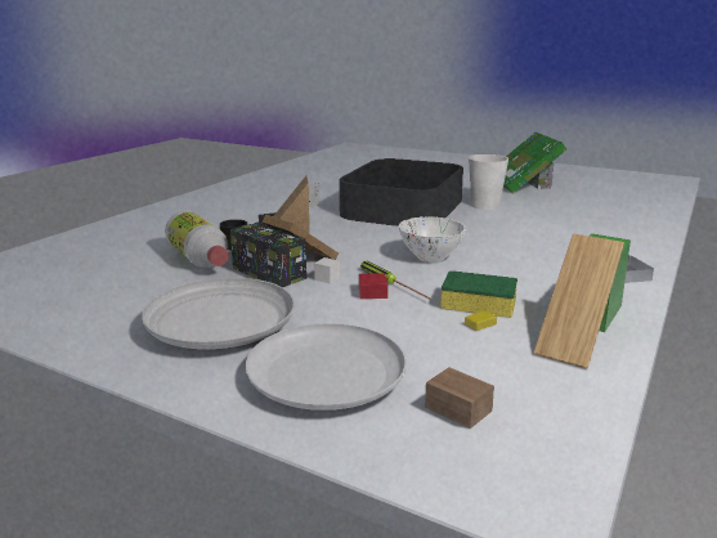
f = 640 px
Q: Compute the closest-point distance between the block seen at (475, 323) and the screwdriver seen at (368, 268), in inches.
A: 2.9
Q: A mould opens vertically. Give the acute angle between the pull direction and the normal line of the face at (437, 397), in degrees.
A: 90
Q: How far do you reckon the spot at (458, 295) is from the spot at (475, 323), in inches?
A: 2.4
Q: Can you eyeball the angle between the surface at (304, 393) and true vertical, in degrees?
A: 90
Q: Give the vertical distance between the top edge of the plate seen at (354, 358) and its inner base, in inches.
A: 0.7
